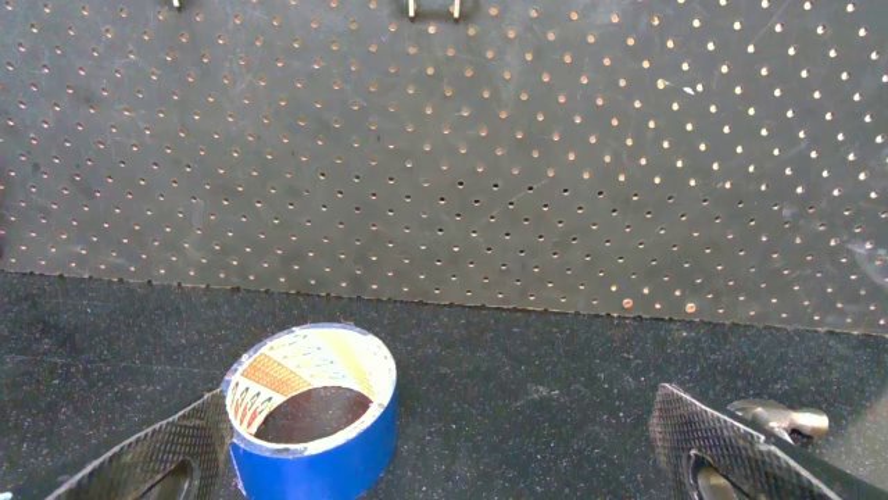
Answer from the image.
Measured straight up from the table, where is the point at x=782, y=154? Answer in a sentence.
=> It's 13.7 centimetres up.
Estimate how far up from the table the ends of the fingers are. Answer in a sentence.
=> The tips are 15.3 centimetres up.
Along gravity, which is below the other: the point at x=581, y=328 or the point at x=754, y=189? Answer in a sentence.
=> It's the point at x=581, y=328.
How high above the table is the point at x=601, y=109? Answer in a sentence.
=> Its height is 16.0 centimetres.
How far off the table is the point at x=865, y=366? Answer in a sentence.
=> It's 0.0 centimetres up.
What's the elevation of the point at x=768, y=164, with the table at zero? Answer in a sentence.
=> Its height is 13.0 centimetres.
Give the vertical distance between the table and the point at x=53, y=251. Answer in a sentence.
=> Its height is 2.3 centimetres.
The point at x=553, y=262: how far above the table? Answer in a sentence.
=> It's 4.5 centimetres up.
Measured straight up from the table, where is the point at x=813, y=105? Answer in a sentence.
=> Its height is 16.9 centimetres.
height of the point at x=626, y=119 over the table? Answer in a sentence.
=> It's 15.5 centimetres up.
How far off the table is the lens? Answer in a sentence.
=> The camera is at 23.1 centimetres.
